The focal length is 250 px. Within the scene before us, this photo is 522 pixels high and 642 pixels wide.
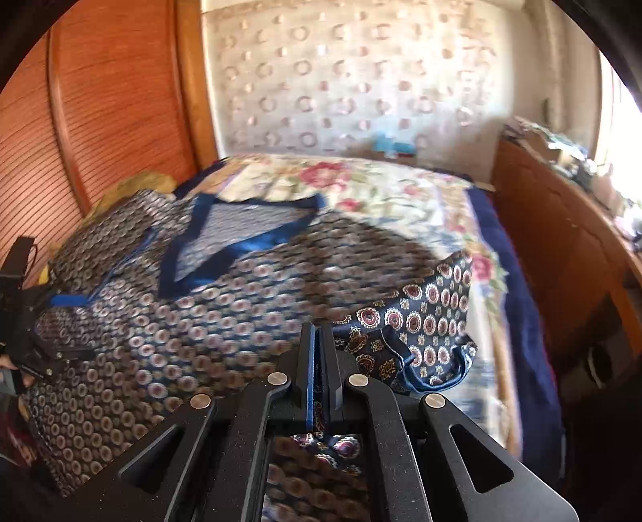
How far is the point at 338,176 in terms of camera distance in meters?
1.103

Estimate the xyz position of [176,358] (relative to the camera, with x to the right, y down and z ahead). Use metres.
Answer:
(-0.122, 0.082, 0.183)

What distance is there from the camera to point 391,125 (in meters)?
1.644

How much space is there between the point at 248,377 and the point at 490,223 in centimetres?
103.4

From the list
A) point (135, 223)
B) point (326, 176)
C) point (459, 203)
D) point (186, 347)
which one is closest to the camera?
point (186, 347)

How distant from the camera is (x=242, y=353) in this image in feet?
0.622

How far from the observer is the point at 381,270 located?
0.244 metres

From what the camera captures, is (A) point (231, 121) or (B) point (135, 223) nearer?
(B) point (135, 223)

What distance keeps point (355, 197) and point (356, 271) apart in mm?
773

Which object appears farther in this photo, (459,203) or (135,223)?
(459,203)

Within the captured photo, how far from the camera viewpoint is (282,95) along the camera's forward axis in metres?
1.669

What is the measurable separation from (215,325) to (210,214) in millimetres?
227

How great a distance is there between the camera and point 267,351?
0.627 feet

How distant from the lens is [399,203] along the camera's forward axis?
922 mm

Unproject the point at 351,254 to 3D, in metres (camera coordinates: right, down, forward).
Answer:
(0.039, -0.012, 0.264)

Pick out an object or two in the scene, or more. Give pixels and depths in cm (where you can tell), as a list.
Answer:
- wooden cabinet [562, 249]
- sleeve [425, 321]
- floral bedspread [361, 189]: 101.1 cm

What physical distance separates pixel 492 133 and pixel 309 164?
1.532m

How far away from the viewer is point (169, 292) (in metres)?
0.238
